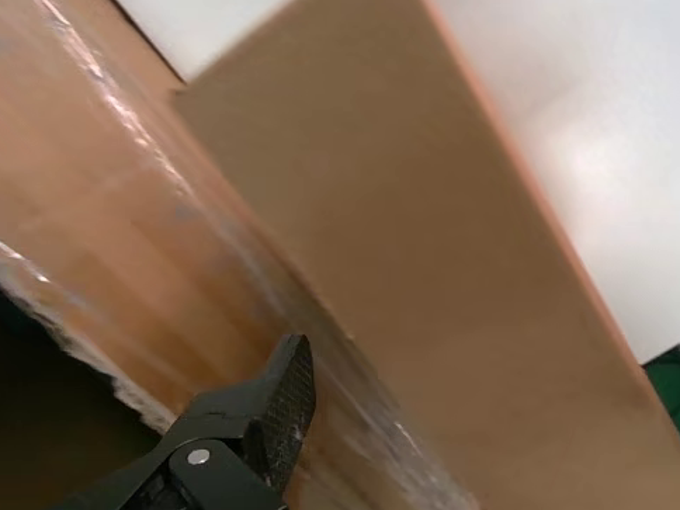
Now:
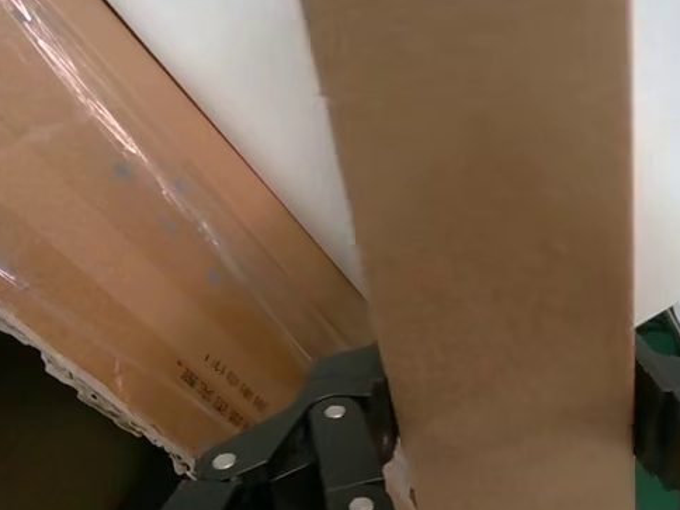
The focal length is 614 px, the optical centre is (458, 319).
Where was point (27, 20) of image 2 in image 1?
[99, 77]
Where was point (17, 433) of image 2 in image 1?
[58, 453]
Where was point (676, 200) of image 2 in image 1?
out of view
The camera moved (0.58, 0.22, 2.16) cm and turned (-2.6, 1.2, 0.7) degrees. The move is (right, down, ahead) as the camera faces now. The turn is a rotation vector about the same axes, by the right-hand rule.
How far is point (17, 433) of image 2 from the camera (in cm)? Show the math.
In image 1: (58, 453)
Lens distortion: small
Corrected for the turn = (58, 453) rotated by (2.6, -1.2, -0.7) degrees = (45, 431)
Shift in x = 45 − 17 = 28 px
Pixels from centre = 45 − 458 = -413 px
Depth = (focal length × move right − pixels from centre × move ahead) ÷ shift = (614 × 0.58 − (-413) × 2.16) ÷ 28 = (356.12 − (-892.08)) ÷ 28 = 1248.2 ÷ 28 = 44.6 cm
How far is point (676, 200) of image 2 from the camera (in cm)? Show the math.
In image 1: out of view, so can't triangulate
Depth ≈ 39.5 cm
